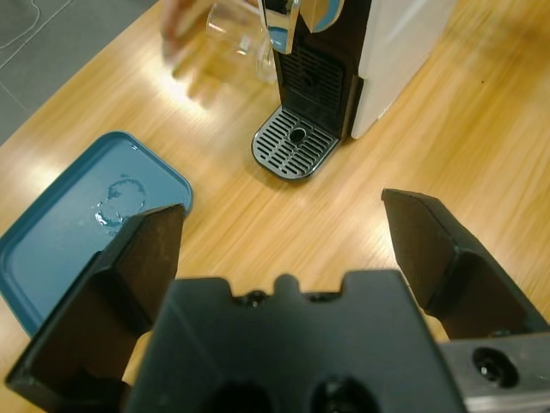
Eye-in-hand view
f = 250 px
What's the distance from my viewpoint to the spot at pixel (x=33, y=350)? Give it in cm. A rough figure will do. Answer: About 5 cm.
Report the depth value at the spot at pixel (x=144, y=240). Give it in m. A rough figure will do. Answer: About 0.09 m.
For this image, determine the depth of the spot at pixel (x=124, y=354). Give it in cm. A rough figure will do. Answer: About 8 cm.
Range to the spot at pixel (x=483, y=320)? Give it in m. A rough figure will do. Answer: About 0.07 m.
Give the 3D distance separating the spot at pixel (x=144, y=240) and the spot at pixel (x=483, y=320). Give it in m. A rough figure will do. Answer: About 0.10 m.
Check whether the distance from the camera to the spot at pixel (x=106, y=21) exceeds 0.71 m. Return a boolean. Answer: True
